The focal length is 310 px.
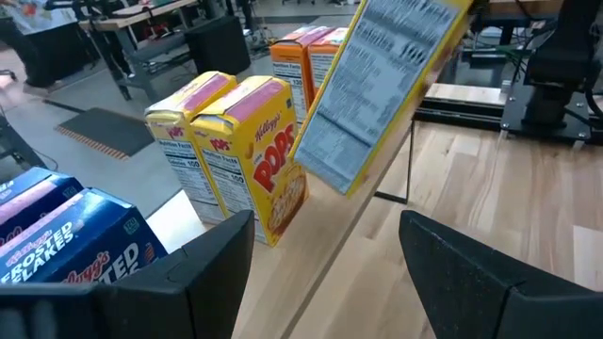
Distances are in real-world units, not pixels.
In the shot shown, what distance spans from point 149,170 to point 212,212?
7.415ft

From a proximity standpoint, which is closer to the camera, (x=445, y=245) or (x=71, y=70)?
(x=445, y=245)

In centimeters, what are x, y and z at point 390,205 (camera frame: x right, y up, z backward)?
(13.7, -5.3, -48.0)

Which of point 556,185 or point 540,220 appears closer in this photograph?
point 540,220

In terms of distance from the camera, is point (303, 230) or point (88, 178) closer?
point (303, 230)

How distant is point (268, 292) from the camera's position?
0.23 meters

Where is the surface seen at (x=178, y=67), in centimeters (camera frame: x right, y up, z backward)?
(-156.6, 131.4, -380.9)

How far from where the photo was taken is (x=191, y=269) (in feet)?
0.21

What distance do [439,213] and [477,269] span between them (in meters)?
0.42

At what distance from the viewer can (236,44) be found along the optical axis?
3478 millimetres

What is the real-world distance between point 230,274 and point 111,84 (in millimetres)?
4812

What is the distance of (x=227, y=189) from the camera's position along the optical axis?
23.9 cm

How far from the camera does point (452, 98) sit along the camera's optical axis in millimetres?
691

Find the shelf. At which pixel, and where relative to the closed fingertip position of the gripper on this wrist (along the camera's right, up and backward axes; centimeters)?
(316,240), offset (0.1, -4.0, -15.4)

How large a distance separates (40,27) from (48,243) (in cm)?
500.1

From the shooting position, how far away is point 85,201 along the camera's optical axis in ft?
0.49

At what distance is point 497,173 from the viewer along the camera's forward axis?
1.623 feet

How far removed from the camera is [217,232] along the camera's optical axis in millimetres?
86
